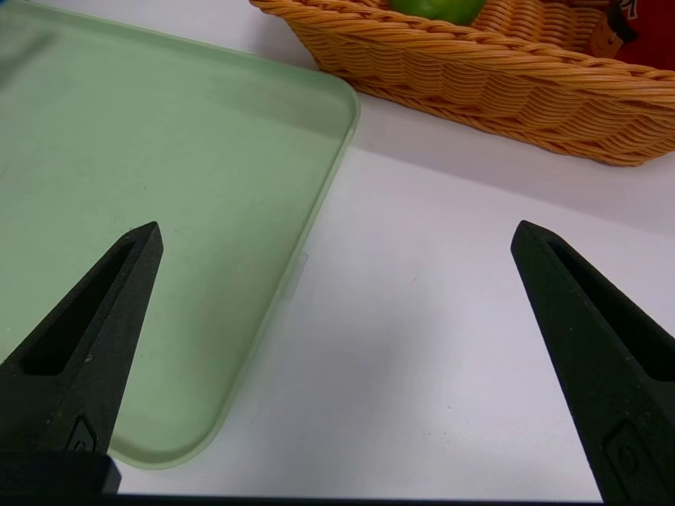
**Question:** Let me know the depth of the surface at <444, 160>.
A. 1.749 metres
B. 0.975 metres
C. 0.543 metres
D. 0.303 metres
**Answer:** D

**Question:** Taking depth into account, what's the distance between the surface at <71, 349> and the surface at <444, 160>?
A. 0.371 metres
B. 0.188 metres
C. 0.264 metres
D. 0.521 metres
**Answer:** C

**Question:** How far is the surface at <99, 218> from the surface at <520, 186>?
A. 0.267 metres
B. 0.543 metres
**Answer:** A

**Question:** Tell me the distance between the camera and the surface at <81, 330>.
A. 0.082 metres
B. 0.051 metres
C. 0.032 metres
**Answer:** A

